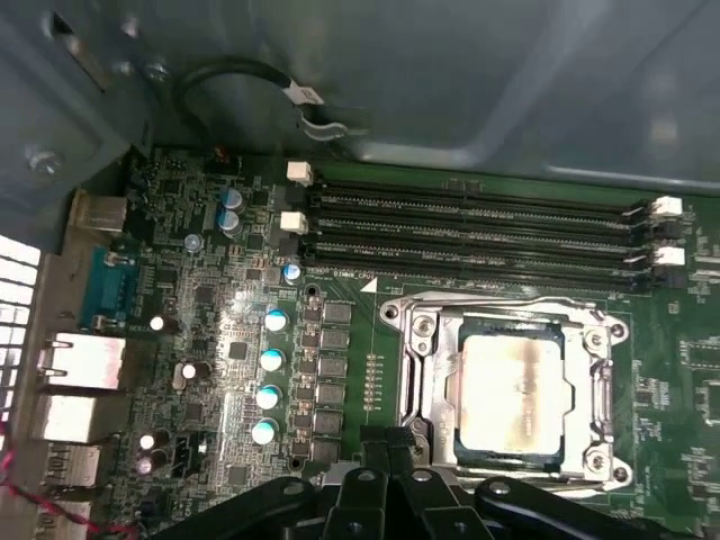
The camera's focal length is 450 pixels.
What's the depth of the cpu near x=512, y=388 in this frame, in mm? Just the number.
171
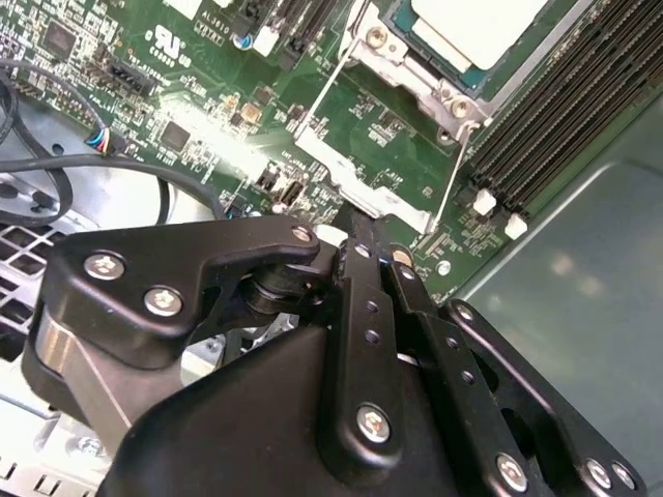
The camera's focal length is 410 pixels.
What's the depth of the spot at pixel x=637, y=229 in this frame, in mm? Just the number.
155
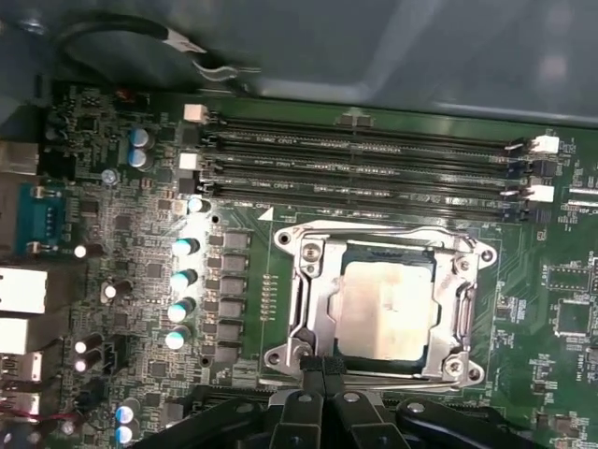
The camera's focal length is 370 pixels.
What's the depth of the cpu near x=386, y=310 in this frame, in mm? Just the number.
166
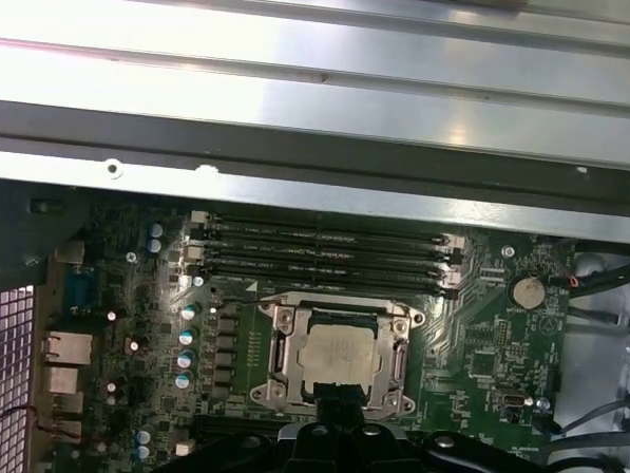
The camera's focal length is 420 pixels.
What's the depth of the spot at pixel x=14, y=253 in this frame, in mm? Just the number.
166
